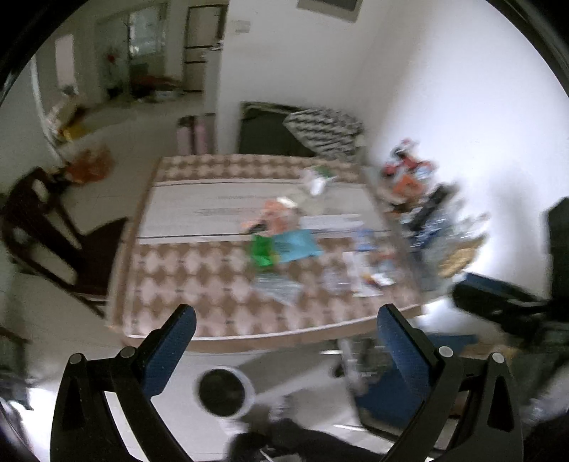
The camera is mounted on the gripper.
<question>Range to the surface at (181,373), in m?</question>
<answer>about 0.884m</answer>
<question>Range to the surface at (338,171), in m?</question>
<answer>about 0.854m</answer>
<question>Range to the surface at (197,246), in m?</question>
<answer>about 0.537m</answer>
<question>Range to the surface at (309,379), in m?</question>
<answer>about 1.000m</answer>
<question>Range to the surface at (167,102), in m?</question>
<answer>about 2.596m</answer>
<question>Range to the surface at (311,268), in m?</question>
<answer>about 0.565m</answer>
